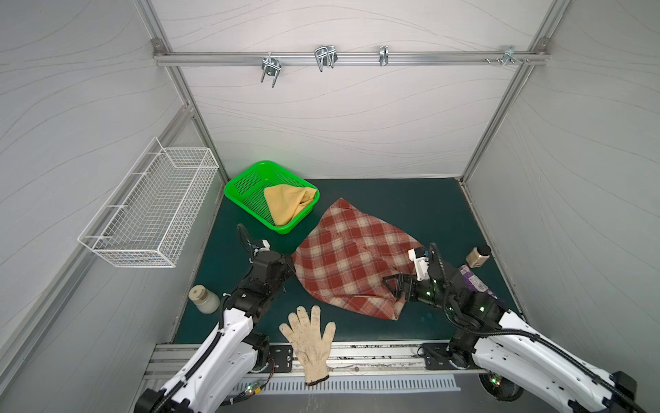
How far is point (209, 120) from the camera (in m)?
1.02
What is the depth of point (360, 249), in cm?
97.2
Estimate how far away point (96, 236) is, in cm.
56.3
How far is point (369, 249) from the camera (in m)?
0.97
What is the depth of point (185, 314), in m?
0.84
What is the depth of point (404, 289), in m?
0.67
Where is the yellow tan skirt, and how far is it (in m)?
(286, 199), 1.075 m
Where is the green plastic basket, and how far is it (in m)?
(247, 190), 1.176 m
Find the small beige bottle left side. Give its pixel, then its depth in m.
(200, 296), 0.764 m
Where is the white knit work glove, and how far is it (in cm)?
(311, 346), 76.8 cm
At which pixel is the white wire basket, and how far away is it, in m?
(146, 219), 0.696 m
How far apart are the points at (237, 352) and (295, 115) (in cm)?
81.5
